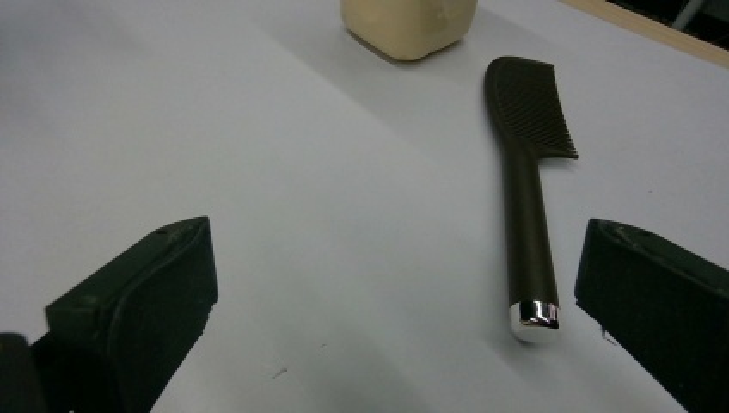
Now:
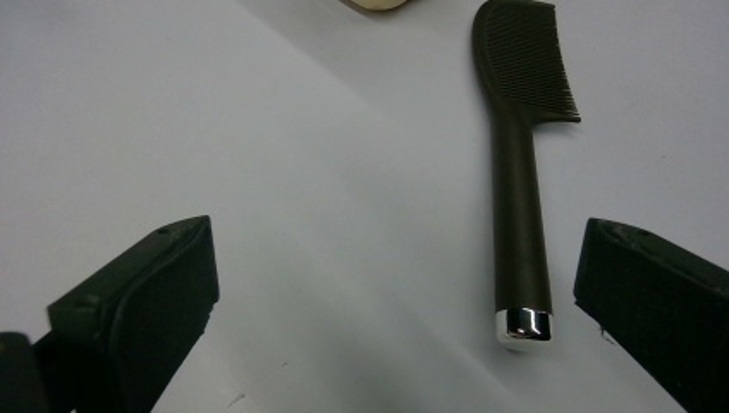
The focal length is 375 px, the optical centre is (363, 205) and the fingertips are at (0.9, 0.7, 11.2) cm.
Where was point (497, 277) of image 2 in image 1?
[510, 278]
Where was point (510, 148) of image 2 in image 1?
[519, 175]
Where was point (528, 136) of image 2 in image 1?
[535, 167]
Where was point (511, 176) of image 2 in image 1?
[521, 196]
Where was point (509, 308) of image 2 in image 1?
[522, 301]
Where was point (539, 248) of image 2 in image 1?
[545, 252]
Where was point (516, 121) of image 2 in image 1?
[524, 152]
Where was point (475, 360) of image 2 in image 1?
[490, 350]
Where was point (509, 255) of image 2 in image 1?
[521, 258]
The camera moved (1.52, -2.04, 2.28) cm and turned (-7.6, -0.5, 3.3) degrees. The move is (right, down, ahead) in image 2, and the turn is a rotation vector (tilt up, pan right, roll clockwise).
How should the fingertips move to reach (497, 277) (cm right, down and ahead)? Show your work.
In image 1: (510, 278)
Lens distortion: small
Without the rotation = (510, 278) rotated by (7.6, 0.5, -3.3) degrees = (514, 219)
Parallax in y = 219 - 277 = -58 px
Pixels from centre = 219 - 205 = 14 px
Depth = (focal length * move down - pixels from centre * move ahead) / parallax = (375 * (-2.04) - 14 * 2.28) / (-58) = (-765 - 31.92) / (-58) = -796.92 / (-58) = 13.7 cm
Right of the camera = (x - centre x) * depth / focal length = (497 - 363) * 13.7 / 375 = 4.9 cm
Down from the camera = (y - centre y) * depth / focal length = (277 - 205) * 13.7 / 375 = 2.6 cm
From the fingertips = (right, down, depth) - fingertips = (4.9, 2.6, 13.7) - (0.9, 0.7, 11.2) = (4.0, 1.9, 2.5) cm
Between the fingers? no
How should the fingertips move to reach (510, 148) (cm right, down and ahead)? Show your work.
In image 1: (519, 175)
Lens distortion: small
Without the rotation = (519, 175) rotated by (7.6, 0.5, -3.3) degrees = (523, 115)
Parallax in y = 115 - 148 = -33 px
Pixels from centre = 115 - 205 = -90 px
Depth = (focal length * move down - pixels from centre * move ahead) / parallax = (375 * (-2.04) - (-90) * 2.28) / (-33) = (-765 - (-205.2)) / (-33) = -559.8 / (-33) = 17.0 cm
Right of the camera = (x - centre x) * depth / focal length = (510 - 363) * 17.0 / 375 = 6.7 cm
Down from the camera = (y - centre y) * depth / focal length = (148 - 205) * 17.0 / 375 = -2.6 cm
From the fingertips = (right, down, depth) - fingertips = (6.7, -2.6, 17.0) - (0.9, 0.7, 11.2) = (5.8, -3.3, 5.8) cm
Between the fingers? no
